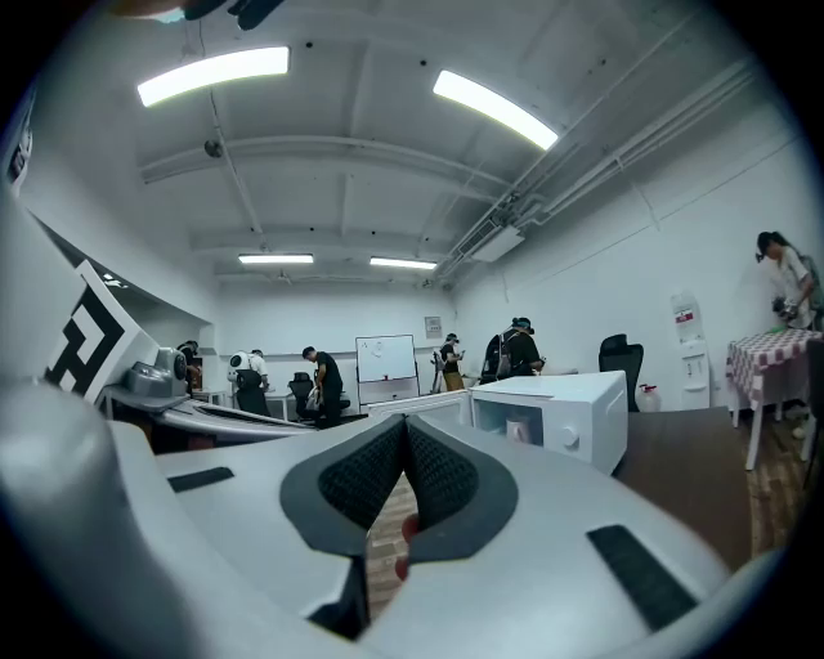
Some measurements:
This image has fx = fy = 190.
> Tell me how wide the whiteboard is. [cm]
approximately 115 cm
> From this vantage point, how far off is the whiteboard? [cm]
approximately 385 cm
